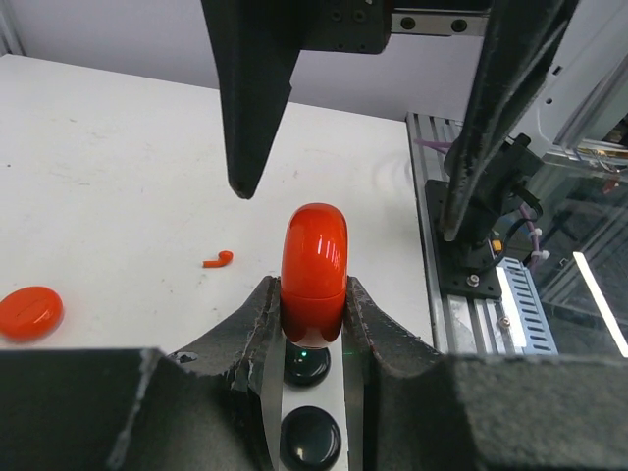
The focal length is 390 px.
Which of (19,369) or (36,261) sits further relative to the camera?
(36,261)

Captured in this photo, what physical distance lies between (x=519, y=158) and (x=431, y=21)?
0.869 feet

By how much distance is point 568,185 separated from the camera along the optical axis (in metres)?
0.707

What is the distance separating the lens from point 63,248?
39.3 cm

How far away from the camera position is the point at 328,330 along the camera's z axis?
0.118 meters

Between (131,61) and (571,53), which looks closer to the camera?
(571,53)

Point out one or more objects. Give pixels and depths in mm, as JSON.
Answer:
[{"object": "round red charging case", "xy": [314, 257], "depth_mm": 115}, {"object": "earbud", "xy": [219, 260], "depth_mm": 405}]

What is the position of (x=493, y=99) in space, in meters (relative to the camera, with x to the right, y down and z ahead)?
(0.049, -0.038, 0.104)

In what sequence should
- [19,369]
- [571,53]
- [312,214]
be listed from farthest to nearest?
1. [571,53]
2. [312,214]
3. [19,369]

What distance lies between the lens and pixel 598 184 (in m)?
0.698

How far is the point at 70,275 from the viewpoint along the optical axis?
1.222 ft

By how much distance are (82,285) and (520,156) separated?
1.440 feet

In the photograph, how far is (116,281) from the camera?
0.375m

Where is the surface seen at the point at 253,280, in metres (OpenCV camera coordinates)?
(-0.063, 0.042, 0.399)

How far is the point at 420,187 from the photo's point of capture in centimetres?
54.7

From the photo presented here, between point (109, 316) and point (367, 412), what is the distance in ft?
1.133

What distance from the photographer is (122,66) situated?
2.276ft

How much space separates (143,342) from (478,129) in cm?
32.5
